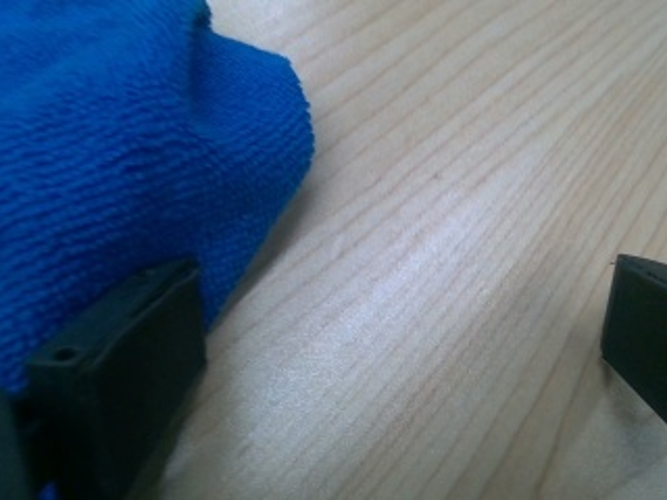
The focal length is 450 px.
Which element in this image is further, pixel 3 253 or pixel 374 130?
pixel 374 130

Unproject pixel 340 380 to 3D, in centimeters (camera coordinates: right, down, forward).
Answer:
(0.2, 2.8, 9.8)

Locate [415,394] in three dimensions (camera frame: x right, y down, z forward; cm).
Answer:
(1.8, 3.1, 9.6)

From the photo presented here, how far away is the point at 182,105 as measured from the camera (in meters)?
0.08

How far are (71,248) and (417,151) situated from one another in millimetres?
87

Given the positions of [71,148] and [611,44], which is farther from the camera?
[611,44]

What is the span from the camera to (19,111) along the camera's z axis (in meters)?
0.07

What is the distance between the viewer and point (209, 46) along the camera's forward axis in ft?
0.32

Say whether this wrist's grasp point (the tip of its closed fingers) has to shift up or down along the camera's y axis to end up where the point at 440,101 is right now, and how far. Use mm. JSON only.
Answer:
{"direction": "up", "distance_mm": 51}

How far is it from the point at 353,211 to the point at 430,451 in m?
0.06

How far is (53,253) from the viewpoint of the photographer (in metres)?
0.07

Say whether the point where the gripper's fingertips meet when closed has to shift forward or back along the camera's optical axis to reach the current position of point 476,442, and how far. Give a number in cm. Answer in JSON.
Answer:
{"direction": "back", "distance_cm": 2.2}

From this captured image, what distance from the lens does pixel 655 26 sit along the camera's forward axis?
0.473 ft

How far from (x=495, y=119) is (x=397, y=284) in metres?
0.06

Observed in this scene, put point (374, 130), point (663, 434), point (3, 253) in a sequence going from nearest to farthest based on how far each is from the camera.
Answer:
1. point (3, 253)
2. point (663, 434)
3. point (374, 130)

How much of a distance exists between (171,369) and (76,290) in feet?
0.06

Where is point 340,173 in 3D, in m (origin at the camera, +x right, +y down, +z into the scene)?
(0.002, -0.020, 0.121)

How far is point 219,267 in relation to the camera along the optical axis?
90 millimetres

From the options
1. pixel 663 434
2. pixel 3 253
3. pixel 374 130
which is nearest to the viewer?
pixel 3 253

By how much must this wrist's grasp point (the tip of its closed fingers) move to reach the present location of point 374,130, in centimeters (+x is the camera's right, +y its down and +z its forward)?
(-0.4, -4.1, 1.4)

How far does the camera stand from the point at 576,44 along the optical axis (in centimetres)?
14.1

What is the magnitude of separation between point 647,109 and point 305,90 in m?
0.10

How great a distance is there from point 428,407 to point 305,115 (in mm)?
68

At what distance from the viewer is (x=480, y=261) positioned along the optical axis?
4.29 inches

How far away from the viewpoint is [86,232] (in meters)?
0.07

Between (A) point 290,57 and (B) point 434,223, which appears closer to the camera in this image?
(B) point 434,223

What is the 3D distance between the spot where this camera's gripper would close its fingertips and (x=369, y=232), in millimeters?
13
